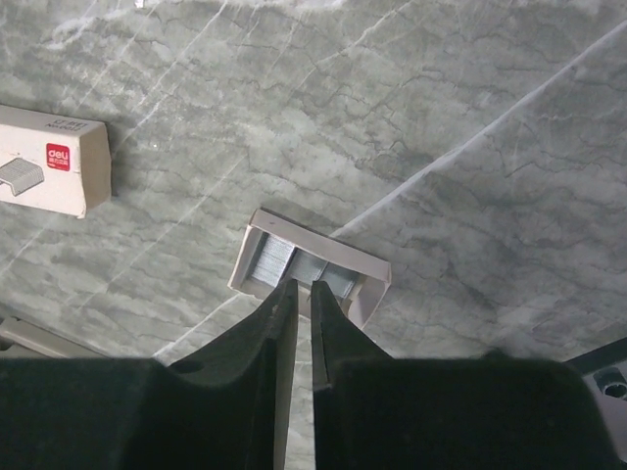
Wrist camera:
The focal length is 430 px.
In camera coordinates, the point at column 386, row 424 has a depth of three centimetres.
The point at column 143, row 156 sits sixteen centimetres from the camera.
The distance separating the point at column 143, row 156 and the point at column 209, row 45 is roughly five centimetres.
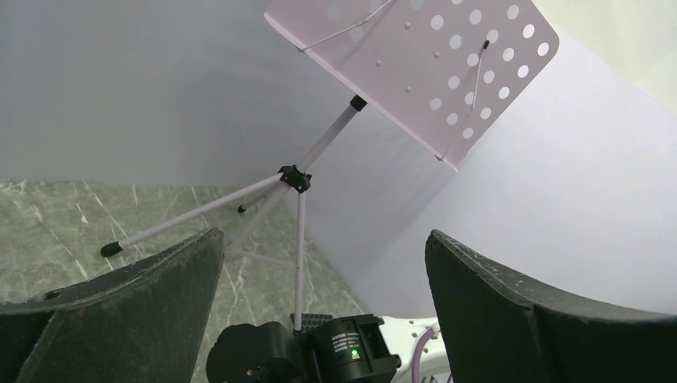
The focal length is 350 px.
In camera coordinates, the point at column 290, row 159 has a depth of one hundred seven centimetres.
The point at column 97, row 203 sits sixty centimetres from the camera.
The distance separating the point at column 290, row 159 and the point at column 556, row 257 is roughly seventy-seven centimetres.
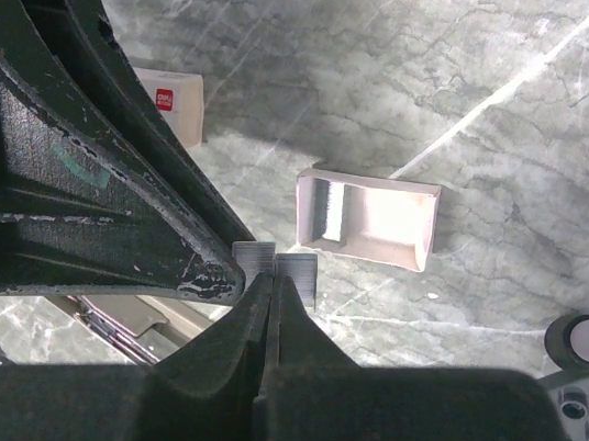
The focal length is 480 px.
In camera coordinates, the point at column 481, row 298 has a depth of nineteen centimetres.
The point at column 51, row 63 sits eleven centimetres from the camera.
The distance separating the point at column 275, row 324 and the point at column 51, row 63 is roughly eight centimetres.
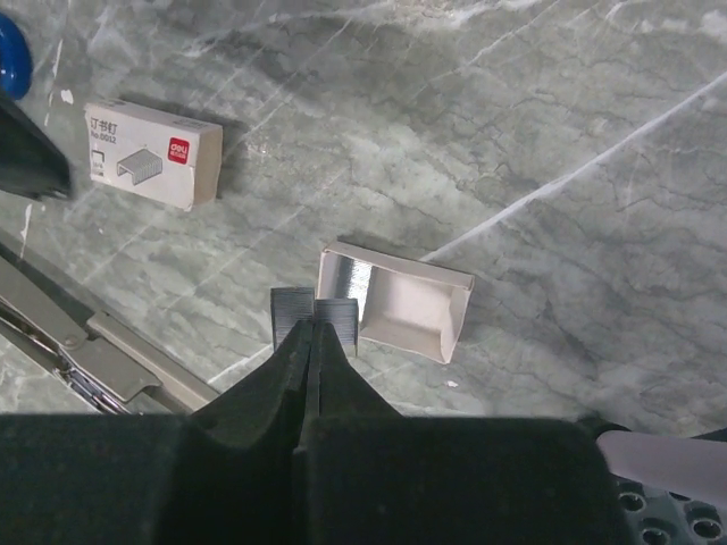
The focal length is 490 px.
In camera coordinates, the point at column 126, row 300 has a depth of twenty-four centimetres.
The point at column 174, row 95 sits nineteen centimetres from the camera.
The distance separating the point at column 691, row 225 and the point at column 174, row 95 is roughly eighteen centimetres.
